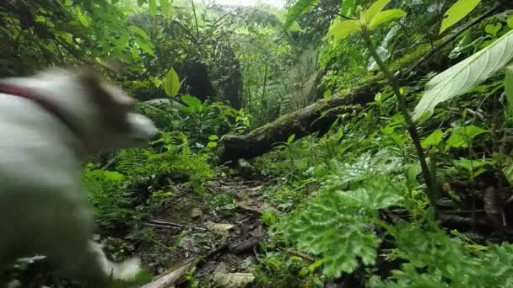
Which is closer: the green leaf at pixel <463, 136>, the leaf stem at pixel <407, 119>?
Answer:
The leaf stem
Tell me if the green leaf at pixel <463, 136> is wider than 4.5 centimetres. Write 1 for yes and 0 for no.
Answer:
1
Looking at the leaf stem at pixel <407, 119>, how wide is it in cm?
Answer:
About 1.6 centimetres
